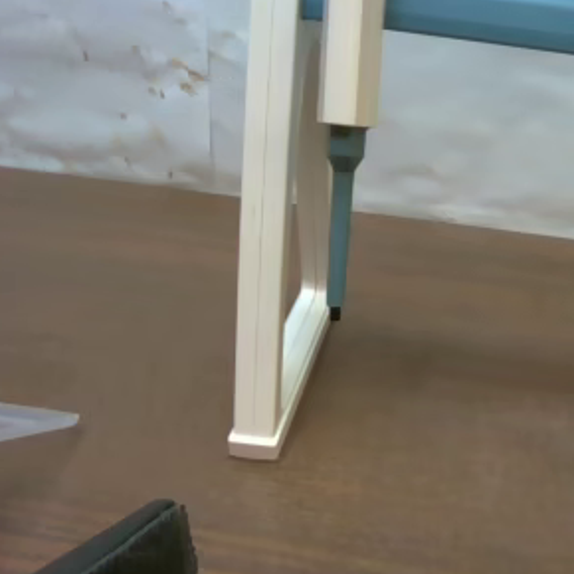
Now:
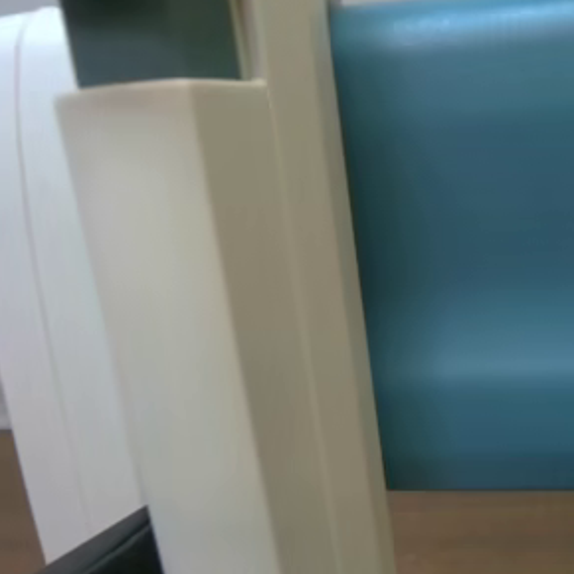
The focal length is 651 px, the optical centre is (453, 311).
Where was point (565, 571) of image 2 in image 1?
[434, 283]
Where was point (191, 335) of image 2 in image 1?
out of view
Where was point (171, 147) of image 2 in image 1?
out of view
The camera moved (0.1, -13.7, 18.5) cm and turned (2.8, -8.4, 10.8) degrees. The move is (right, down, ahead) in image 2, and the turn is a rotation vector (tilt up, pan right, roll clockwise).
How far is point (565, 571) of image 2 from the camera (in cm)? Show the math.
In image 1: (434, 283)
Lens distortion: small
Without the rotation = (434, 283) rotated by (-2.8, 8.4, -10.8) degrees = (527, 310)
Disparity in y = 310 - 571 = -261 px
Pixels from centre = 310 - 311 = -1 px
Depth = (focal length * move down - pixels from centre * move ahead) / disparity = (651 * (-13.7) - (-1) * 18.5) / (-261) = (-8918.7 - (-18.5)) / (-261) = -8900.2 / (-261) = 34.1 cm
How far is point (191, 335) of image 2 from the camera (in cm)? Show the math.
In image 1: out of view, so can't triangulate
Depth by eye: about 6.3 cm
